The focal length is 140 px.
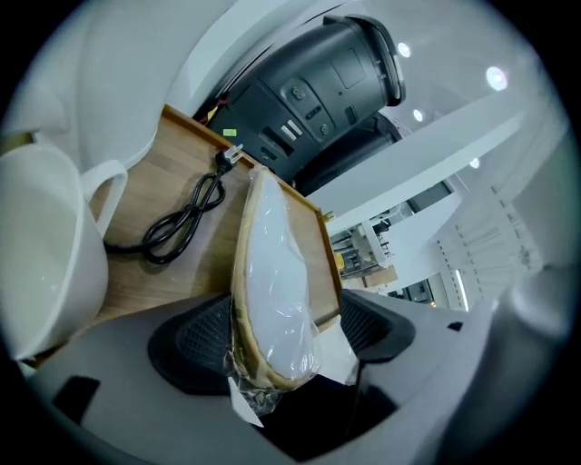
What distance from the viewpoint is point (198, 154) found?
0.161m

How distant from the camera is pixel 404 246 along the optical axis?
3.220 m

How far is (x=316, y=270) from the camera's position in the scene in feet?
0.922

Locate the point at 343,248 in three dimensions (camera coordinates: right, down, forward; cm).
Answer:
(61.4, 22.5, 146.6)

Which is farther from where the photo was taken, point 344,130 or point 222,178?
point 344,130

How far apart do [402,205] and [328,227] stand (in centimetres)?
475.8

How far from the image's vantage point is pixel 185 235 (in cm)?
10.5

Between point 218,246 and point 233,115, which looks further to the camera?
point 233,115

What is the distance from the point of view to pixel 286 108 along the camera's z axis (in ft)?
1.622

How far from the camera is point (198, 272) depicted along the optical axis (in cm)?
11.7

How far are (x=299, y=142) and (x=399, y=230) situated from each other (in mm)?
4148

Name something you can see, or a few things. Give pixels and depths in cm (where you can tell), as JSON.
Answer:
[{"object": "black cable", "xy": [181, 218]}, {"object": "white jug", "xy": [42, 254]}, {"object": "slippers", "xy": [272, 281]}, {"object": "wooden counter", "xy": [203, 272], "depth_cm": 12.1}, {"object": "dark machine", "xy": [328, 90]}]

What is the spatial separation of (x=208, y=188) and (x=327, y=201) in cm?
71.0

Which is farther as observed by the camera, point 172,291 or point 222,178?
point 222,178

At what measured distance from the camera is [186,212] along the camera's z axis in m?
0.117

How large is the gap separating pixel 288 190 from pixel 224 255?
0.216m

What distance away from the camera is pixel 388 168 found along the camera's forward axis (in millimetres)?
589

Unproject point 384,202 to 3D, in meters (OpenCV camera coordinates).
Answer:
(0.516, -0.142, 0.646)
